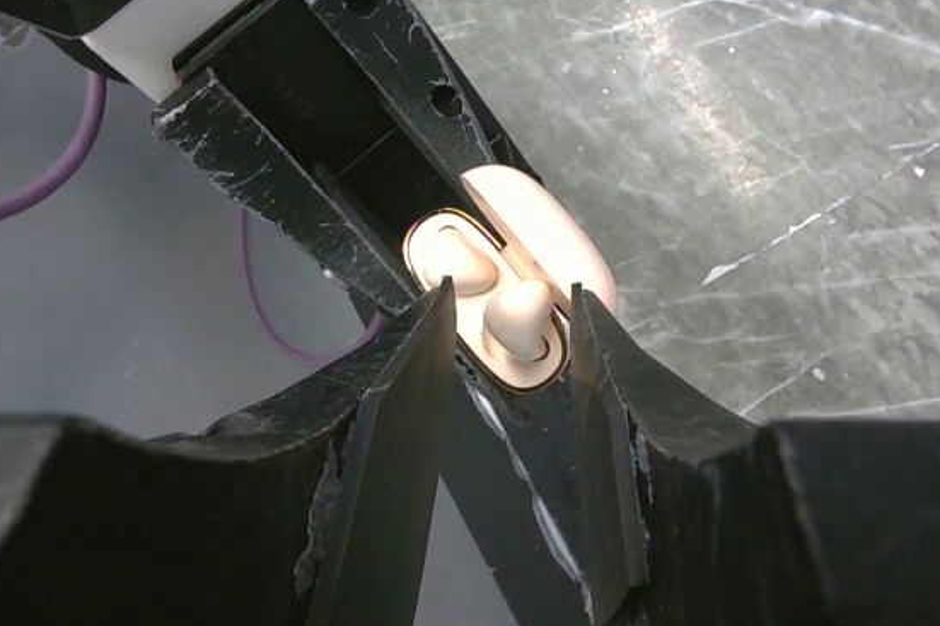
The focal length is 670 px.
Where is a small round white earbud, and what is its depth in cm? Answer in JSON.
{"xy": [454, 256], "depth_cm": 16.7}
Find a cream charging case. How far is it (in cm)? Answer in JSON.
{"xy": [545, 253], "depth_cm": 15.9}
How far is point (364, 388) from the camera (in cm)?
8.9
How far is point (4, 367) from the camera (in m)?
0.56
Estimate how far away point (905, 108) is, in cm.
42.7
